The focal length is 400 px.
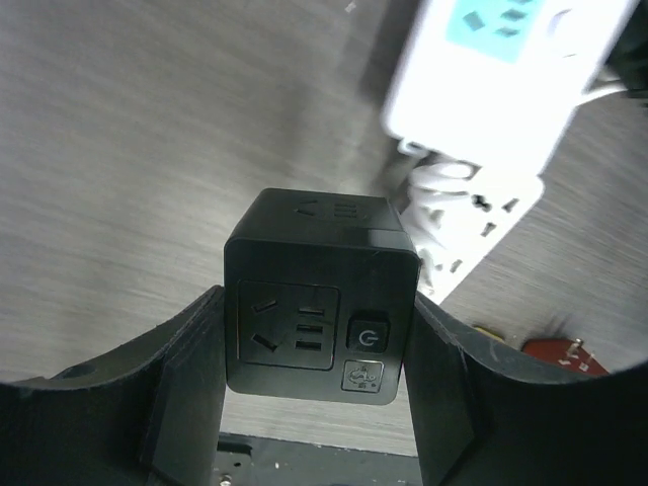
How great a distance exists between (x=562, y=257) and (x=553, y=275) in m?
0.018

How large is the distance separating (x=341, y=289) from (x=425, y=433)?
0.151 ft

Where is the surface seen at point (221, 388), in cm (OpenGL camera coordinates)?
(-3.3, -4.5, -12.5)

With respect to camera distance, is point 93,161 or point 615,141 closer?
point 93,161

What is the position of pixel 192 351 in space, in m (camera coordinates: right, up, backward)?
(-0.032, -0.026, -0.096)

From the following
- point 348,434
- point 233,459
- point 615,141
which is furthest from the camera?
point 348,434

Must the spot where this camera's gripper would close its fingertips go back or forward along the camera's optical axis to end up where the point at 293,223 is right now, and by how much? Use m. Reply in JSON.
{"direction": "back", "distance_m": 0.020}

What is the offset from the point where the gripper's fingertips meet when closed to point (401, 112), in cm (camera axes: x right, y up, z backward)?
(3.8, 7.9, -3.2)

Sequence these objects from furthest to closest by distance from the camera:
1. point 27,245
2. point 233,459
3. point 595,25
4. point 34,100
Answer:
point 233,459
point 27,245
point 34,100
point 595,25

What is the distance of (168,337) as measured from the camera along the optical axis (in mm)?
91

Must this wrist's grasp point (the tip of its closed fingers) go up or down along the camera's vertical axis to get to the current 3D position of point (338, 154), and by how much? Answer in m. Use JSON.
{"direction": "up", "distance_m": 0.070}

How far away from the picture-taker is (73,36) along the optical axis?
0.572 ft

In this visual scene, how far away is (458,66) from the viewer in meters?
0.168

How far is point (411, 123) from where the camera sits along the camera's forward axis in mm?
184

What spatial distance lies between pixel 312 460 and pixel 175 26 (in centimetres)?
36.8

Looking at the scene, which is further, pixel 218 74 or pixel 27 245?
pixel 27 245

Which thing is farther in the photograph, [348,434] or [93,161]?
[348,434]

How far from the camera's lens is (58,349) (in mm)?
256

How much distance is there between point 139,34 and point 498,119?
16.8cm

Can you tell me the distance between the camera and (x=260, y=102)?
20.6 centimetres

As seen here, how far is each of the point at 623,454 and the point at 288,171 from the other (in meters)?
0.203

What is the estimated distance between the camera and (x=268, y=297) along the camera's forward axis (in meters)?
0.120

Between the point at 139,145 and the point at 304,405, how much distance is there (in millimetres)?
243

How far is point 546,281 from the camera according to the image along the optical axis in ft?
1.056

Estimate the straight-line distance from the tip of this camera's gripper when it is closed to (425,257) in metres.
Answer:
0.114

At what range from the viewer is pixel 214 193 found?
8.87 inches

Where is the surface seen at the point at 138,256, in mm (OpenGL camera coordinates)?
(-111, -7, -234)
